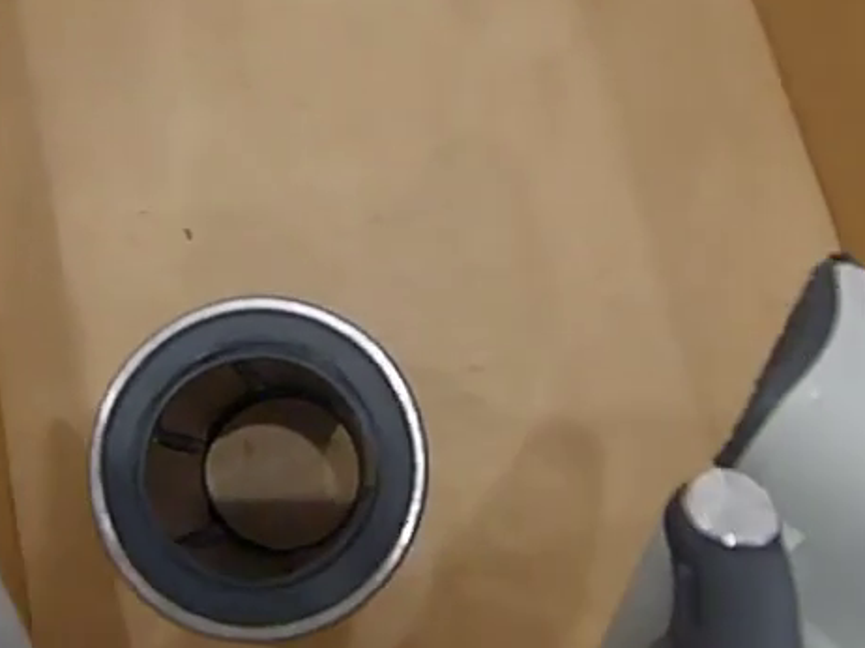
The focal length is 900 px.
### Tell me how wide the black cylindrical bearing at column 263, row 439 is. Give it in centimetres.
About 5.0 centimetres

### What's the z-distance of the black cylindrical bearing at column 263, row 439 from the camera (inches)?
About 7.5 inches

